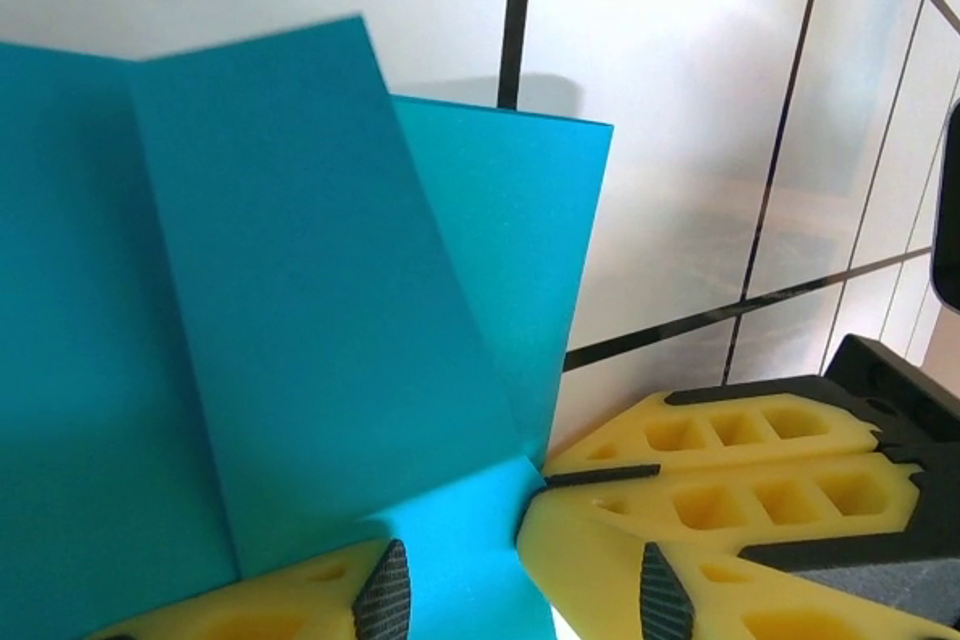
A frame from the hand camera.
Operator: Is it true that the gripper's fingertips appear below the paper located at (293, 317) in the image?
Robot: Yes.
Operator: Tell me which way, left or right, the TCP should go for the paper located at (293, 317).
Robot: The lateral correction needed for the paper located at (293, 317) is to the left.
